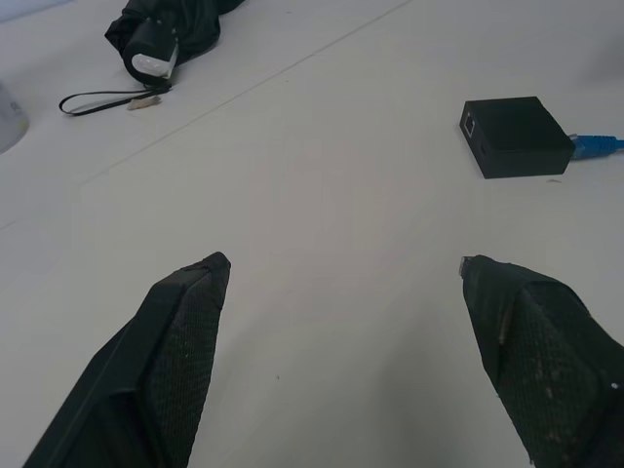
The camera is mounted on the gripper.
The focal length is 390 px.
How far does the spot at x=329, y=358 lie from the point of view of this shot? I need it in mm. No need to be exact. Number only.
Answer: 138
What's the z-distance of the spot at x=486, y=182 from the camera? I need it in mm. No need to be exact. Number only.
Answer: 212
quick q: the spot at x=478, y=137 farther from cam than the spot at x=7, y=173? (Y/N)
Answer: N
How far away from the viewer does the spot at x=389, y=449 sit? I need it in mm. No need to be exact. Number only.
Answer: 109
